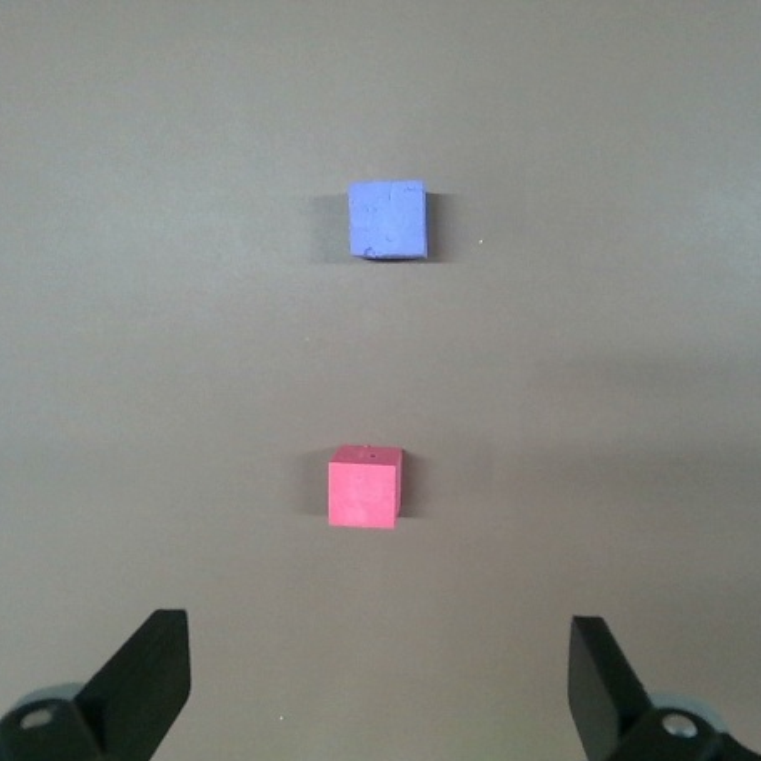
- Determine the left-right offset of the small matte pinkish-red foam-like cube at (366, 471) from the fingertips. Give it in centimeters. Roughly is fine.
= left 4
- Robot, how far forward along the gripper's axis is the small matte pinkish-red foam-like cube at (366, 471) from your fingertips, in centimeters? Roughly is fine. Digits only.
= 41
